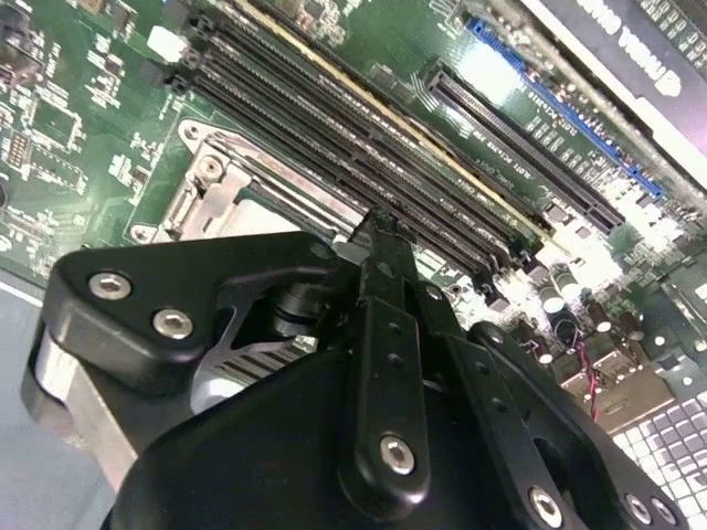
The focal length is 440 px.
Depth ordering question: pixel x=582, y=84 in front of pixel x=297, y=183 relative to the camera? (Y/N)
Y
Please estimate how far pixel x=44, y=134 lies from pixel x=318, y=375.
Roughly 159 mm
Report the point-to-point distance between pixel x=297, y=183 and pixel x=566, y=310.
Roughly 130 mm
Compute the depth of pixel x=318, y=375 in camera coordinates.
Roughly 79 mm
